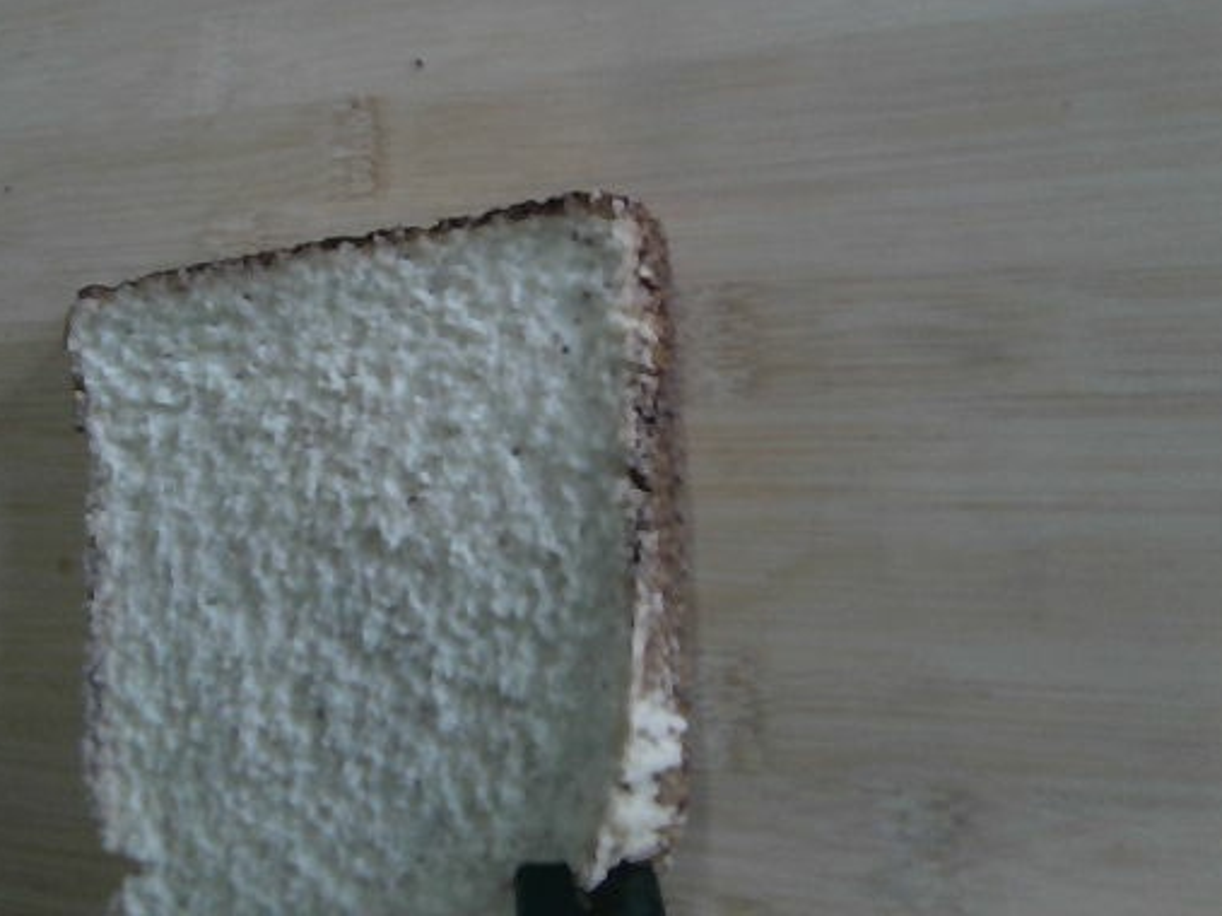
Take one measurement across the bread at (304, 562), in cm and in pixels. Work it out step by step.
Physical size ≈ 8.9 cm
Opposite edges: (90, 571), (680, 547)
Size in pixels = sqrt((680 - 90)^2 + (571 - 547)^2) = 590 px
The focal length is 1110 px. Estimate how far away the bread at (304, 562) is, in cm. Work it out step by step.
Distance from the camera = focal length * physical size / size in pixels = 1110 * 8.9 / 590 = 16.7 cm
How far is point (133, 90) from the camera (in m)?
0.221
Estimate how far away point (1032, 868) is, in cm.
15.9
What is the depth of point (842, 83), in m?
0.177
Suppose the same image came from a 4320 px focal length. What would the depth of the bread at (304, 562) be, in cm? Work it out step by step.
Distance from the camera = focal length * physical size / size in pixels = 4320 * 8.9 / 590 = 65.2 cm
